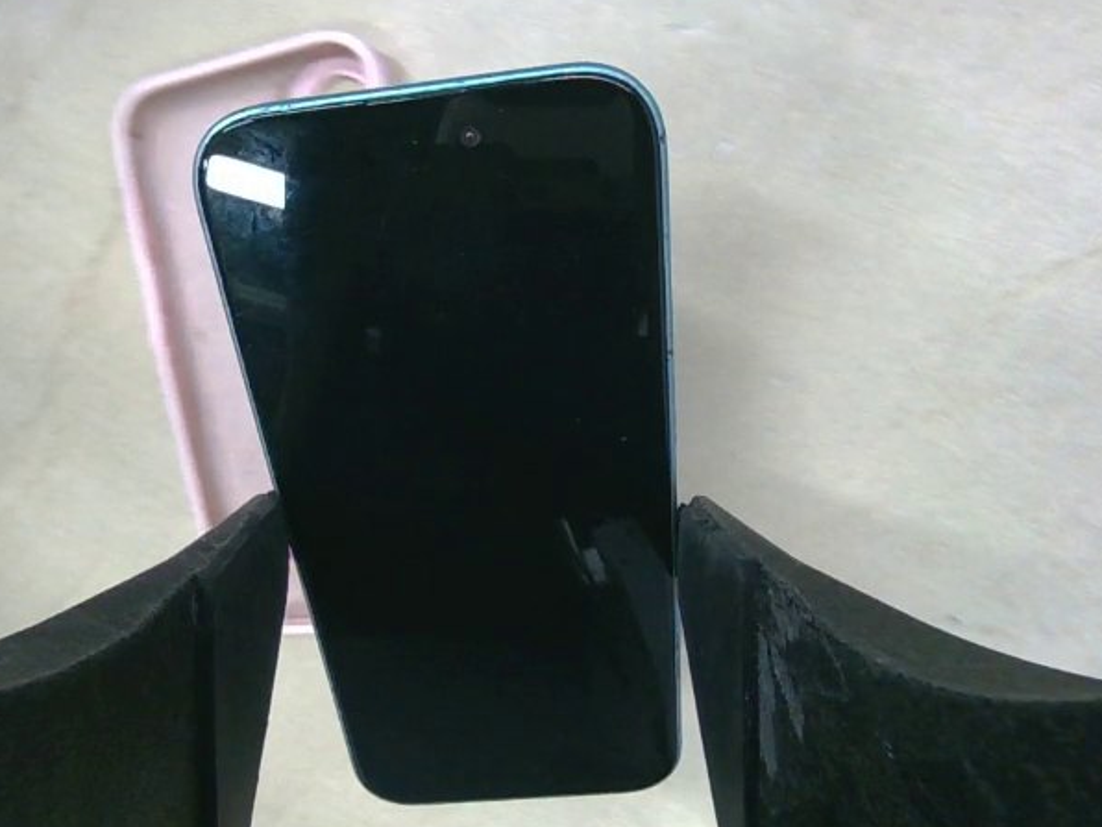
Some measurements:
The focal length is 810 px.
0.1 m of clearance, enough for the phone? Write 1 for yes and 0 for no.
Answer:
1
